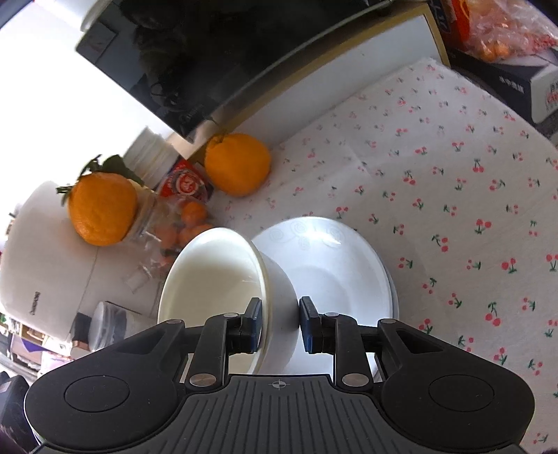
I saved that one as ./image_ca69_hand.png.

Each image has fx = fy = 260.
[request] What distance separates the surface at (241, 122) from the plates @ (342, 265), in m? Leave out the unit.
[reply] 0.303
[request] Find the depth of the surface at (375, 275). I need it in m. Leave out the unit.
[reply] 0.165
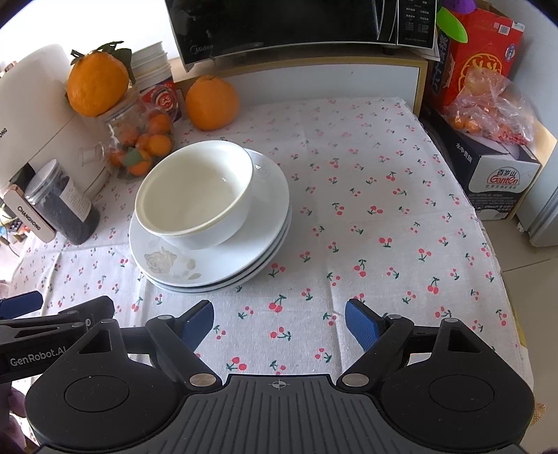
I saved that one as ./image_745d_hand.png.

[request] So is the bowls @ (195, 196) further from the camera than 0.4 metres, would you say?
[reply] No
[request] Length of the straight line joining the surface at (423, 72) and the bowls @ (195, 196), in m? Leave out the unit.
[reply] 0.501
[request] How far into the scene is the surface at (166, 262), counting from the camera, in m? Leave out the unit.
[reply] 0.240
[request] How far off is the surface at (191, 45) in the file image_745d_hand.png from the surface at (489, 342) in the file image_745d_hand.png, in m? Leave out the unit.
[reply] 0.557
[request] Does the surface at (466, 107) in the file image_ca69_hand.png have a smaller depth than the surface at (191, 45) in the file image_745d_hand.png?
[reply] Yes
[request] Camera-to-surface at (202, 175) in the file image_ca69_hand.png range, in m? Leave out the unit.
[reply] 0.432
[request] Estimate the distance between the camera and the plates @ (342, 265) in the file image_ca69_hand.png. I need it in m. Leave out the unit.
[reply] 0.205
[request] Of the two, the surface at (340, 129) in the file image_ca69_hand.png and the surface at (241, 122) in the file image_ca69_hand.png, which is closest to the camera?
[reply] surface at (340, 129) in the file image_ca69_hand.png
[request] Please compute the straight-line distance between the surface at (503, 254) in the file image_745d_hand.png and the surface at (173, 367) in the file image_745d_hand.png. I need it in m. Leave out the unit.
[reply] 0.800
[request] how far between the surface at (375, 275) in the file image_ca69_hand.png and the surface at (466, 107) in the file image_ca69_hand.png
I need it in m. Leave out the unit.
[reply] 0.244
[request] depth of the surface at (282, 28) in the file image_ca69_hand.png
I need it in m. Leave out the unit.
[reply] 0.251
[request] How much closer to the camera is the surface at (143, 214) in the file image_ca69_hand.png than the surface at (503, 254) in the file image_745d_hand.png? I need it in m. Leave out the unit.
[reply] 0.230
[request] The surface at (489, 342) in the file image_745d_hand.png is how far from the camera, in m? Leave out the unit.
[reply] 0.172
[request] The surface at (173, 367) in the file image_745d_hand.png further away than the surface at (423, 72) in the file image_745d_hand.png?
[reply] No
